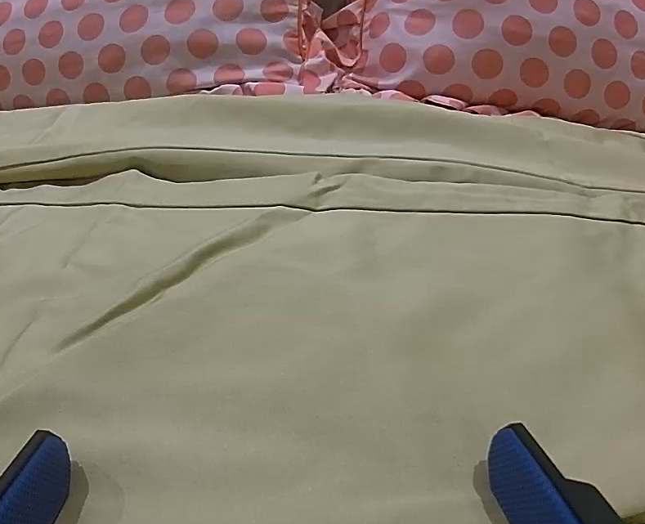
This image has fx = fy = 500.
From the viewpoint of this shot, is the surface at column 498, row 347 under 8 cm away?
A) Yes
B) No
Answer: B
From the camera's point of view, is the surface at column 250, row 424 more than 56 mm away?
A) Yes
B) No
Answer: A
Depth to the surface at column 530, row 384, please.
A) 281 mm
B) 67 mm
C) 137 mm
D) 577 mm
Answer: C
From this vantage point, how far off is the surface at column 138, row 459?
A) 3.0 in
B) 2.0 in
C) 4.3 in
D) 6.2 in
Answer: C
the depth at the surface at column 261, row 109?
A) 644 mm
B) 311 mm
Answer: B
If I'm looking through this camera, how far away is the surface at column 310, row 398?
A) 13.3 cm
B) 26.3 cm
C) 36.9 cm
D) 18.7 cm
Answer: A
